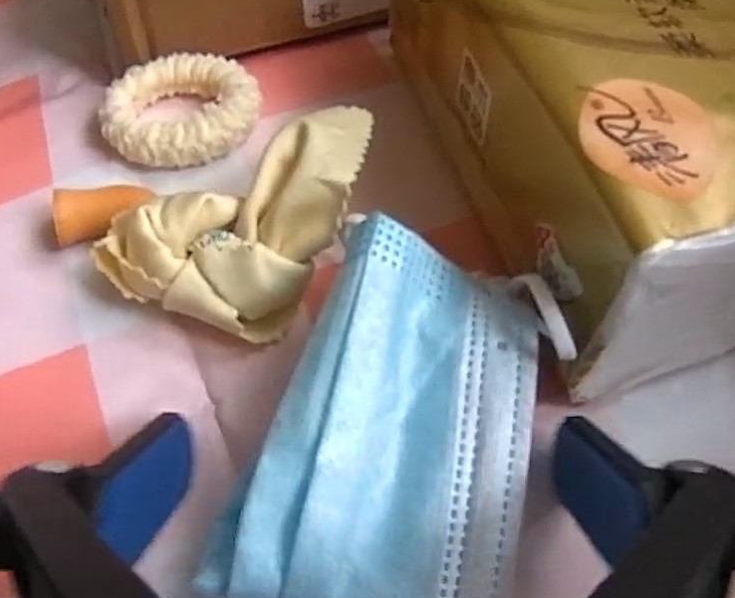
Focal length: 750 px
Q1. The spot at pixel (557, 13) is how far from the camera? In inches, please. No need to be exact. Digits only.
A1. 6

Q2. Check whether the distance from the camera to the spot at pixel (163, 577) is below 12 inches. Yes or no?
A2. yes

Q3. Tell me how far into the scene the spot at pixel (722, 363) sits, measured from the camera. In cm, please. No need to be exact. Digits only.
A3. 18

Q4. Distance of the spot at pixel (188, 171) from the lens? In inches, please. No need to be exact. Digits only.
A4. 8

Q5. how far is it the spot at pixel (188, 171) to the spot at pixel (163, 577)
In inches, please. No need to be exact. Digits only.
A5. 4

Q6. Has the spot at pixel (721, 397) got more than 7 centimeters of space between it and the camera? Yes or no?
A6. yes

